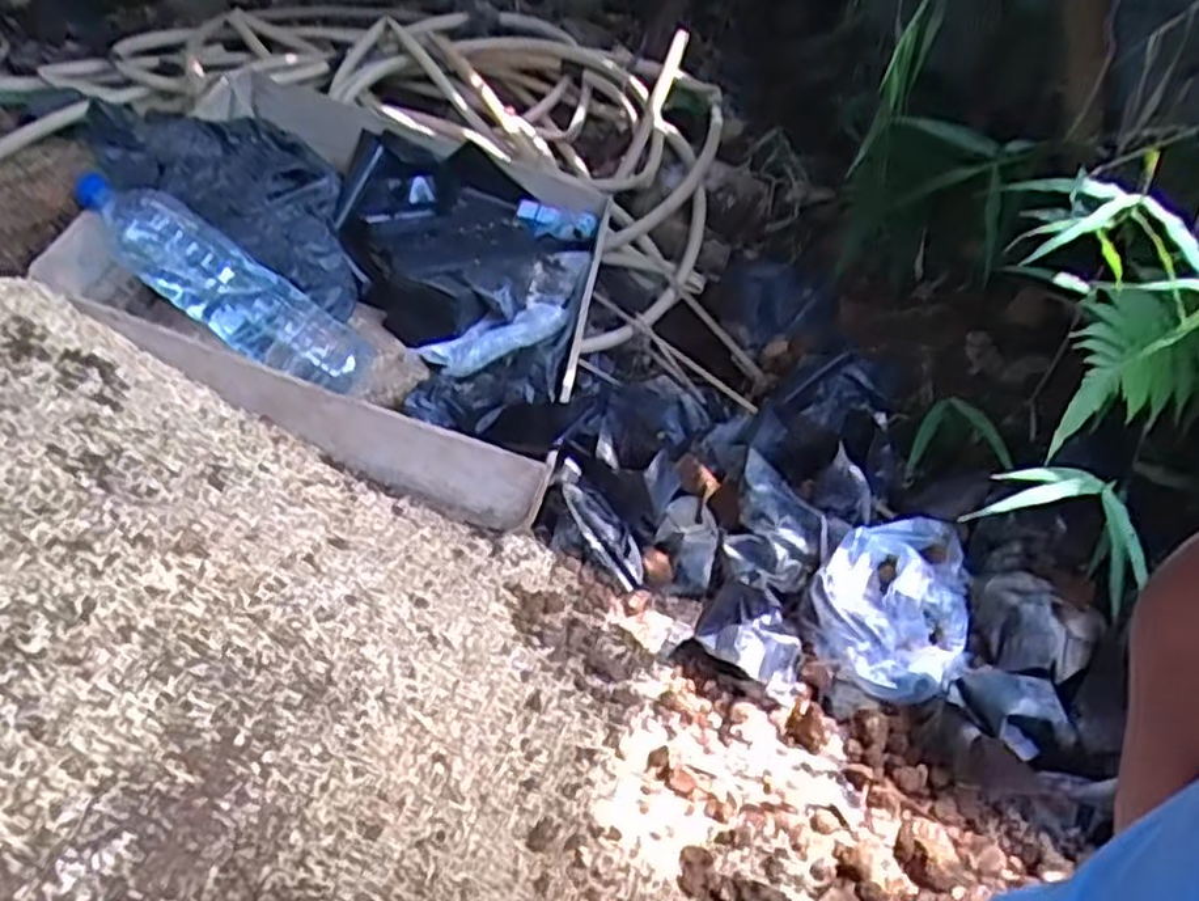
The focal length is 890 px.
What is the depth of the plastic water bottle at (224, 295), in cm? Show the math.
Opposite edges: (77, 182), (357, 385)
Real span ≈ 34.8 cm
Apparent span = √((357 - 77)² + (385 - 182)²) = 346 px
Depth = focal length · real span / apparent span = 890 · 34.8 / 346 = 89.5 cm
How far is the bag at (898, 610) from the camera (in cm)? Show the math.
Opposite edges: (901, 519), (901, 705)
Real span ≈ 18.5 cm
Apparent span = 705 - 519 = 186 px
Depth = focal length · real span / apparent span = 890 · 18.5 / 186 = 88.5 cm
